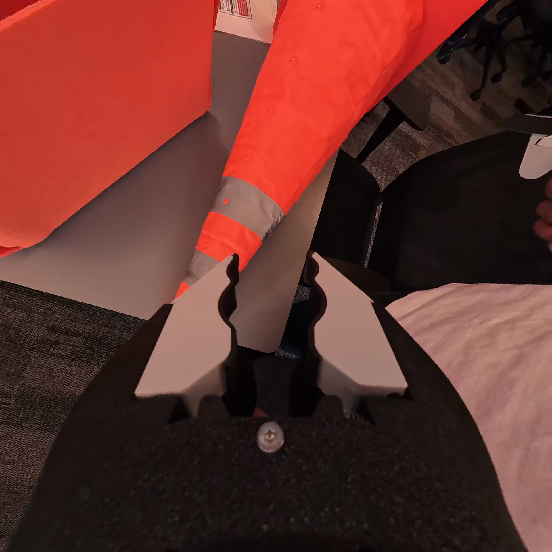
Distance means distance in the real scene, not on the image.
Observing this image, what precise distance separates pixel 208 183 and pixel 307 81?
0.773 ft

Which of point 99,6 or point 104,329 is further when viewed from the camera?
point 104,329

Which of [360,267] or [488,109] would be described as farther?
[488,109]

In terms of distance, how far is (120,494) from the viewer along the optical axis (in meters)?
0.042

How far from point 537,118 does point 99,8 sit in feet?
1.424

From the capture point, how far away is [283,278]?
488mm

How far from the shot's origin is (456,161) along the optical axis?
25.26 inches

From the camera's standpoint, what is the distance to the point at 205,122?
1.510 ft

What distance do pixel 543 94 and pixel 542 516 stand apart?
12.092 ft

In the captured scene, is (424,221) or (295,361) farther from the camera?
(424,221)

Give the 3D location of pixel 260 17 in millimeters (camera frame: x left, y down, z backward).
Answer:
(35, -579, -520)

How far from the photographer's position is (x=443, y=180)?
0.655 meters

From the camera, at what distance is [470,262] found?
543mm

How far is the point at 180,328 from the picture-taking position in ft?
0.266

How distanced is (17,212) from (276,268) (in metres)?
0.376

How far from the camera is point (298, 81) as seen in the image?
33.4 centimetres

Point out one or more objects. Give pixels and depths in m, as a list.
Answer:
- grey table (119, 239): 0.397 m
- pale cloth (477, 373): 0.208 m
- black chair (448, 209): 0.621 m
- orange garment sleeve (304, 119): 0.344 m

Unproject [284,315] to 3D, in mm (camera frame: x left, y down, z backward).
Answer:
(-18, 82, -483)
